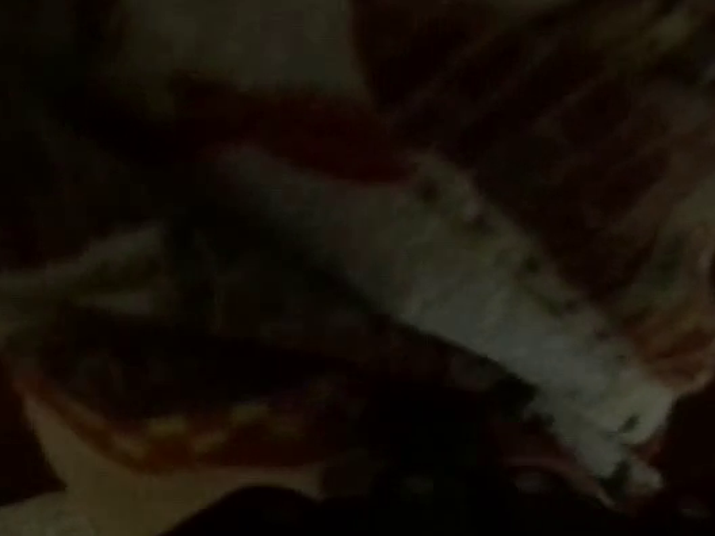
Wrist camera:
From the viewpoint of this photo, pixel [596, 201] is 0.125 m away.
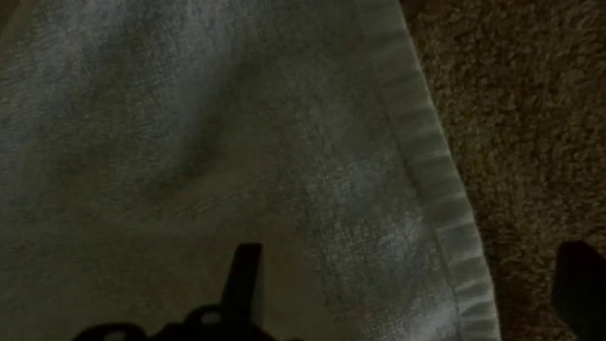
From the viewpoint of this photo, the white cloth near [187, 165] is 0.218 m away.
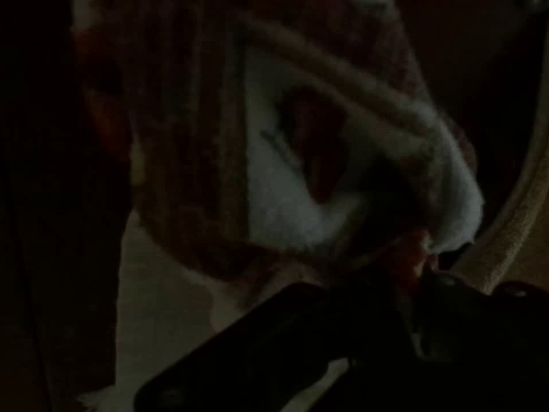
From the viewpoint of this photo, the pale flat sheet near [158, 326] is 0.194 m away.
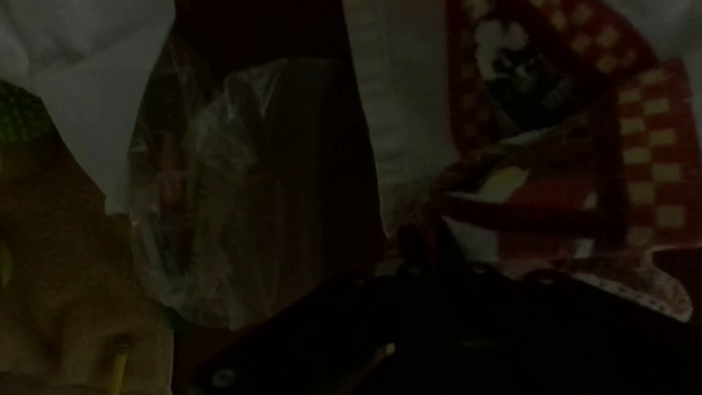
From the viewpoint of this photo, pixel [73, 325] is 0.301 m away.
